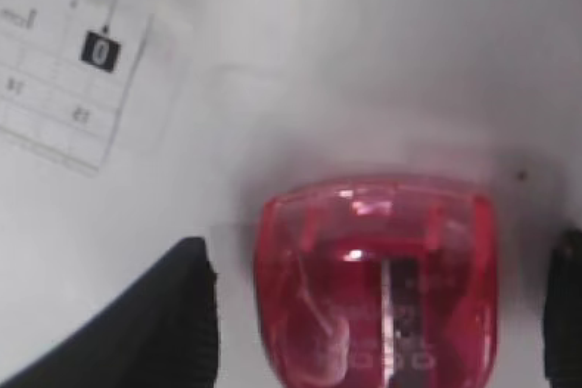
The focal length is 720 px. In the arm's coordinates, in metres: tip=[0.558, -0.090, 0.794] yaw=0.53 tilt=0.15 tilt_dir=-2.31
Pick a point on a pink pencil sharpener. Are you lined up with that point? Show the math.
Pink pencil sharpener: pixel (377, 306)
Where the gripper would land: (377, 256)
Gap right in the image ≈ 0.002 m
Gap up in the image ≈ 0.001 m
Image right, in the arm's axes = (cos(yaw), sin(yaw)) = (cos(0.53), sin(0.53)) = (0.863, 0.506)
Image up, in the arm's axes = (-sin(yaw), cos(yaw)) = (-0.506, 0.863)
Move = gap right · image right + gap up · image up = 0.002 · (0.863, 0.506) + 0.001 · (-0.506, 0.863) = (0.001, 0.002) m
Target = tip + move = (0.558, -0.090) + (0.001, 0.002) = (0.559, -0.088) m
Length of the move = √(0.001² + 0.002²) = 0.002 m
Lined up (within 0.02 m)? 0.002 < 0.02, so yes
